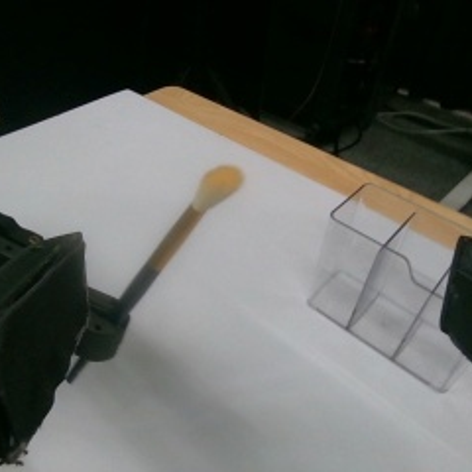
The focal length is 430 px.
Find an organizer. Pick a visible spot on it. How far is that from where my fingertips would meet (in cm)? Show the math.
Where the fingertips would meet: pixel (255, 260), depth ≈ 11.2 cm
Organizer: pixel (380, 313), depth ≈ 32.1 cm
Ahead = object depth − fingertip depth = 32.1 − 11.2 = 20.9 cm
Right of the fingertips ≈ 11.1 cm
Down from the fingertips ≈ 5.2 cm
Total distance = √(ahead² + right² + down²) = √(20.9² + 11.1² + 5.2²) = 24.2 cm
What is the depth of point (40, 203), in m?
0.46
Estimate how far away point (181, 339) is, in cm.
34.5
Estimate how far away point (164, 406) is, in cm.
30.4
